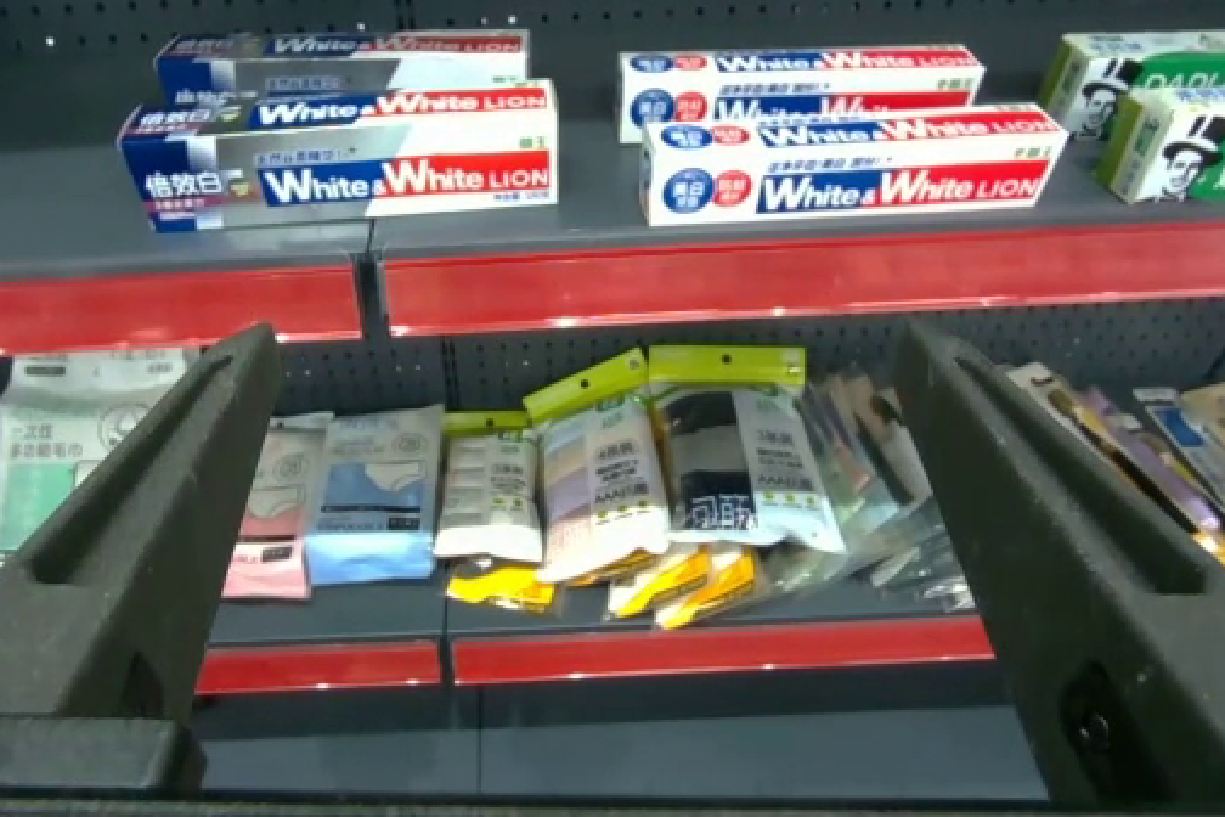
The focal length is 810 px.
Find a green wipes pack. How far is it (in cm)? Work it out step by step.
Position in the image: (1206, 139)
Edge pixels: (1197, 90), (1200, 197)
Size in pixels = sqrt((1200 - 1197)^2 + (197 - 90)^2) = 107 px
Real size ≈ 5.6 cm
Distance from the camera = focal length * real size / size in pixels = 810 * 5.6 / 107 = 42.4 cm
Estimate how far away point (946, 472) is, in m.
0.113
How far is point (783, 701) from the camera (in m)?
1.050
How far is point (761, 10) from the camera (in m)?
0.626
